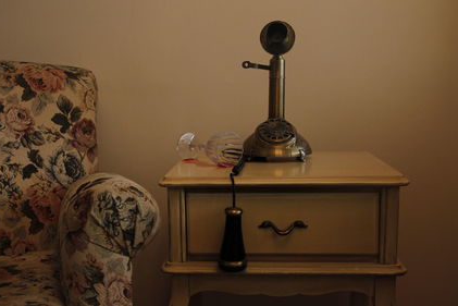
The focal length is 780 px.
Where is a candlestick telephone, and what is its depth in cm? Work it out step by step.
Location: (264, 138)
Endpoints: (234, 271), (288, 25)
Apparent span = √((288 - 234)² + (271 - 25)²) = 252 px
Actual span ≈ 58.8 cm
Distance = focal length × actual span / apparent span = 780 × 58.8 / 252 = 182.0 cm
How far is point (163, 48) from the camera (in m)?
2.138
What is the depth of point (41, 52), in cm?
218.9
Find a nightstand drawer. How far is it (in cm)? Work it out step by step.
Location: (283, 209)
Endpoints: (187, 220), (376, 224)
Apparent span = √((376 - 187)² + (224 - 220)²) = 189 px
Actual span ≈ 40.6 cm
Distance = focal length × actual span / apparent span = 780 × 40.6 / 189 = 167.6 cm
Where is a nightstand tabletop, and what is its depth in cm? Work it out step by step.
Location: (294, 171)
Endpoints: (159, 182), (400, 173)
Apparent span = √((400 - 159)² + (182 - 173)²) = 241 px
Actual span ≈ 52.9 cm
Distance = focal length × actual span / apparent span = 780 × 52.9 / 241 = 171.2 cm
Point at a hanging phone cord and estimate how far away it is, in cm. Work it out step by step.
Location: (233, 174)
Endpoints: (232, 206), (242, 157)
Apparent span = √((242 - 232)² + (206 - 157)²) = 50 px
Actual span ≈ 10.9 cm
Distance = focal length × actual span / apparent span = 780 × 10.9 / 50 = 170.0 cm
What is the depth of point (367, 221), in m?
1.663
